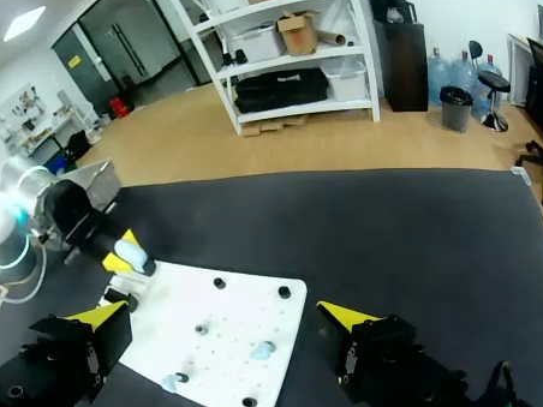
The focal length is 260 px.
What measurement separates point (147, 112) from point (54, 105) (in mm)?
1808

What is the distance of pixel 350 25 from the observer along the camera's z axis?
1626mm

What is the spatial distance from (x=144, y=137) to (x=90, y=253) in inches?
116.49

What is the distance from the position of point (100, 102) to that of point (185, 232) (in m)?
4.97

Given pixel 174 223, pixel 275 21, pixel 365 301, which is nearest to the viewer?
pixel 365 301

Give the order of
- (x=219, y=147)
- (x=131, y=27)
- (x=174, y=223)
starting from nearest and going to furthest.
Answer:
(x=174, y=223), (x=219, y=147), (x=131, y=27)

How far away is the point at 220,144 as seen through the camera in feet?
6.84

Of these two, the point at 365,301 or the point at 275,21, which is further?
the point at 275,21

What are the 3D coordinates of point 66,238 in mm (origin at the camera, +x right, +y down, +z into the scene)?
(-298, 48, 283)

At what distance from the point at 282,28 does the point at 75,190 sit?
5.008 feet

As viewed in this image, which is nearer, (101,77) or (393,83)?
(393,83)

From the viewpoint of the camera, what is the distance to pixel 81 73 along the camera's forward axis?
3.25 metres

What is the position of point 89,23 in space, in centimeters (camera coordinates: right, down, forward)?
(-279.3, -310.0, 257.6)

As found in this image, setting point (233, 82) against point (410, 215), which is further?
point (233, 82)

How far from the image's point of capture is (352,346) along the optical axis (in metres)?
0.07

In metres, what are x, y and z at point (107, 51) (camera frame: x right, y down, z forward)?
(-2.597, -2.657, 3.041)

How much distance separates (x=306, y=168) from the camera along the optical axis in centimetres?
156.8

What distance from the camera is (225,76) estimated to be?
172.3 cm

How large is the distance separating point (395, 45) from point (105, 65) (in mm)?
4331

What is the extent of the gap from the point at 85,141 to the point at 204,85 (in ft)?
7.46

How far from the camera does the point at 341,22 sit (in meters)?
1.62

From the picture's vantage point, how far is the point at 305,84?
176.3 centimetres

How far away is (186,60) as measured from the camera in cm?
329.4
